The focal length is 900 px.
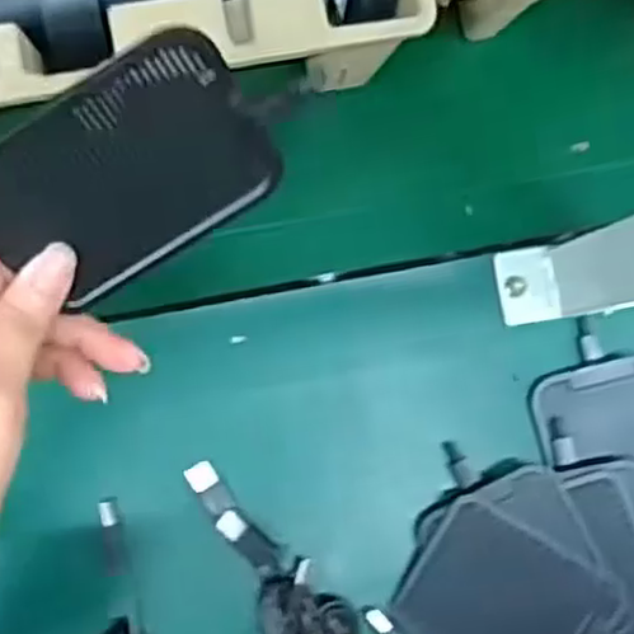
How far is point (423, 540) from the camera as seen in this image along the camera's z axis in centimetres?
48.1

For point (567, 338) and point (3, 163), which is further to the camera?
point (567, 338)

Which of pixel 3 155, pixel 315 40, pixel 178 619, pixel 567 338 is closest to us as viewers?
pixel 3 155

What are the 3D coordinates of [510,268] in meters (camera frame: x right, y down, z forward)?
(0.105, -0.026, 0.500)

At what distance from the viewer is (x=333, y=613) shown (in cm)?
46.2

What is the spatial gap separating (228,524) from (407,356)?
0.435 ft

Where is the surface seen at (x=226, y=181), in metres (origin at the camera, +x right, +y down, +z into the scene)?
(-0.035, -0.051, 0.342)

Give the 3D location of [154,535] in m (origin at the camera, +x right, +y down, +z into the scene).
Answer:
(-0.084, 0.113, 0.460)

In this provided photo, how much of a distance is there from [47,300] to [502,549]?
0.28 meters

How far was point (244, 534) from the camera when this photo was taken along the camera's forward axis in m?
0.46

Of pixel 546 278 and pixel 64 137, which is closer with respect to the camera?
pixel 64 137

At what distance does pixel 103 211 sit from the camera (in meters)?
0.32

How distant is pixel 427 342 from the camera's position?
1.641 feet

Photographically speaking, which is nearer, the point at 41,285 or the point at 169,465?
the point at 41,285

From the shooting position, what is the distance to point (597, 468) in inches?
18.74

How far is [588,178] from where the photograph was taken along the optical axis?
54.3cm

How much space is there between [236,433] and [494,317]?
154mm

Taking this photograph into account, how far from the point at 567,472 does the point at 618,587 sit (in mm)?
62

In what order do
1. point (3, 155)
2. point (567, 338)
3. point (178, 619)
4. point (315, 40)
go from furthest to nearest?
1. point (567, 338)
2. point (178, 619)
3. point (315, 40)
4. point (3, 155)

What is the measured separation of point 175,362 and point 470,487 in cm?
16.7

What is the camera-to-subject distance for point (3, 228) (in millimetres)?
294

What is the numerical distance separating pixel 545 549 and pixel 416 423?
0.301 ft

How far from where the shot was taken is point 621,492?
46.9cm
